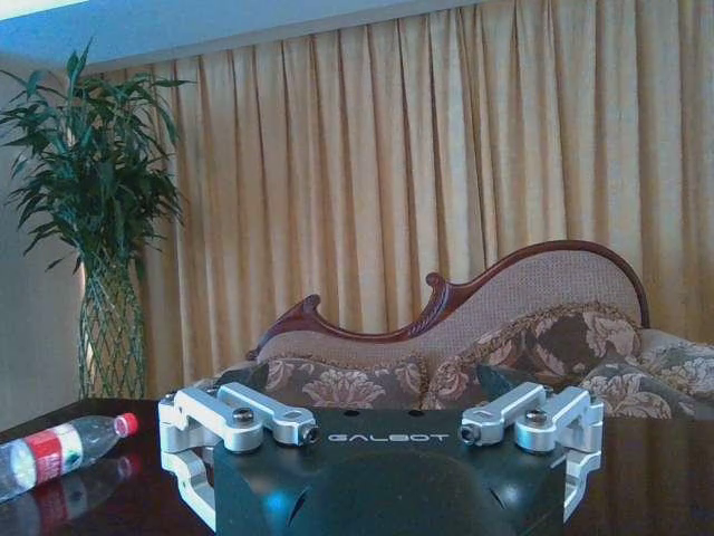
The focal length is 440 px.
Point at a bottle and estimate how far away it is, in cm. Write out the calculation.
Position in the image: (57, 449)
Edges: (54, 427), (73, 471)
Size in the image = √((73 − 54)² + (471 − 427)²) = 48 px
Real size ≈ 6.6 cm
Depth = focal length × real size ÷ size in the image = 440 × 6.6 ÷ 48 = 60.5 cm
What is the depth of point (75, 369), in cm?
284.2
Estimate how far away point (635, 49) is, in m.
2.149
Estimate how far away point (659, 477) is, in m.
0.499
